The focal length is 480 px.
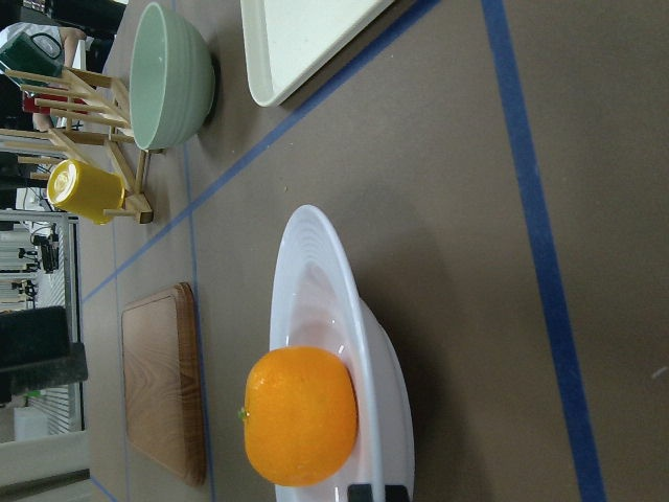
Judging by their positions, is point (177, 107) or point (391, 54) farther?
point (177, 107)

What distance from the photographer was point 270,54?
0.370 metres

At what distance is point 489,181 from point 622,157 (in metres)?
0.054

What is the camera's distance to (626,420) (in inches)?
6.45

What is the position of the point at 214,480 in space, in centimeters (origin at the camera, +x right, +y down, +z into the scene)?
(-11.9, 22.9, 47.6)

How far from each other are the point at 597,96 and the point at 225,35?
1.209 feet

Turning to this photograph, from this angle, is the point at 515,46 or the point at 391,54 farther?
the point at 391,54

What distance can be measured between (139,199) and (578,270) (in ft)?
2.010

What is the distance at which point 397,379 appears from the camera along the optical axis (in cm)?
18.9

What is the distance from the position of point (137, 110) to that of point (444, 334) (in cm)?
43.1

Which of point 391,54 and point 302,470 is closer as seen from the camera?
point 302,470

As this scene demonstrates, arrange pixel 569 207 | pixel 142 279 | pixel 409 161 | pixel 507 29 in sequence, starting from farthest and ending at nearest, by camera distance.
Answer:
1. pixel 142 279
2. pixel 409 161
3. pixel 507 29
4. pixel 569 207

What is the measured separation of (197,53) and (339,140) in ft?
0.678

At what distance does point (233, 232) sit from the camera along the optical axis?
437 mm

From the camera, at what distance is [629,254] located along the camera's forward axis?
165 mm

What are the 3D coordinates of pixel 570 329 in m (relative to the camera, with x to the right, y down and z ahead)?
(0.088, 0.030, 0.180)

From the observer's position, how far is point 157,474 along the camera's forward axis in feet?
2.100

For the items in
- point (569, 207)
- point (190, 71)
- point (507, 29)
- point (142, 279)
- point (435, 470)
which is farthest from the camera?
point (142, 279)

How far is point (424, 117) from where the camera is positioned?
9.57 inches

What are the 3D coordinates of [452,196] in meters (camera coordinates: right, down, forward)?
(0.055, -0.025, 0.228)

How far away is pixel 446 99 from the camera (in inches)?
9.12

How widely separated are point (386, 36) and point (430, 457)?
0.222 metres

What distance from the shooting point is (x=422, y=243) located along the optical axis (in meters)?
0.242
